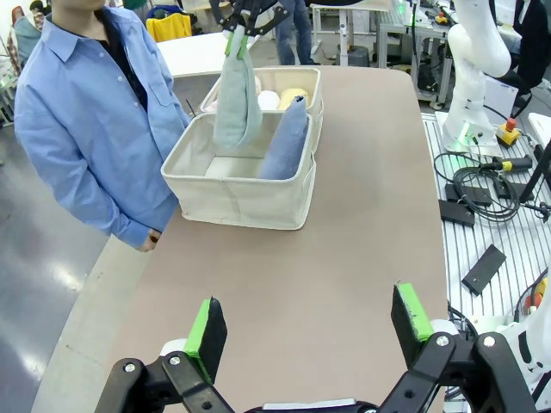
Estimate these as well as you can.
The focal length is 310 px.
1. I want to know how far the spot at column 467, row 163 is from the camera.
0.896 metres
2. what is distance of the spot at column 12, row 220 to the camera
2.127 metres
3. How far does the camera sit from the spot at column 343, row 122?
0.849 metres
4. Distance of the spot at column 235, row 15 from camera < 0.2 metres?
no
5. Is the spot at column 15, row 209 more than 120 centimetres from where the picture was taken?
yes
